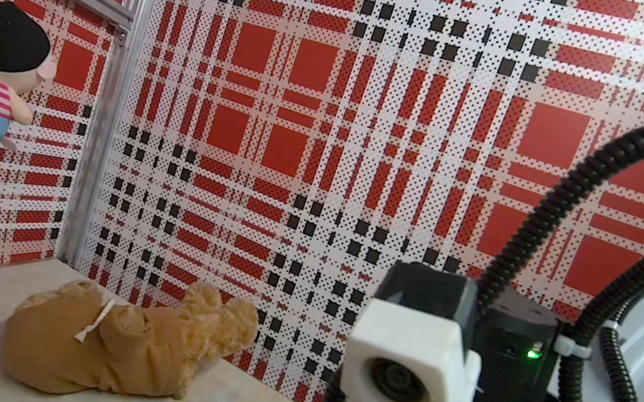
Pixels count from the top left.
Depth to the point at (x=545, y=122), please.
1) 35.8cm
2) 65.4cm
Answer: 2) 65.4cm
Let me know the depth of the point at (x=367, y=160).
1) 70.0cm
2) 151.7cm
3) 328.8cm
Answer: 1) 70.0cm
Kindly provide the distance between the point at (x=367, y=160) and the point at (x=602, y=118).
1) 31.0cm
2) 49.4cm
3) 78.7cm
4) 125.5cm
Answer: 1) 31.0cm
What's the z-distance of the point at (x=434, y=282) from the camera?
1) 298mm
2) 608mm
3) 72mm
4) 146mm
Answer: 4) 146mm
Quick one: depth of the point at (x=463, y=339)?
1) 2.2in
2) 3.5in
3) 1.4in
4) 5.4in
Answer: 4) 5.4in
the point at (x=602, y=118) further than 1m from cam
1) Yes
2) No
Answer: 2) No
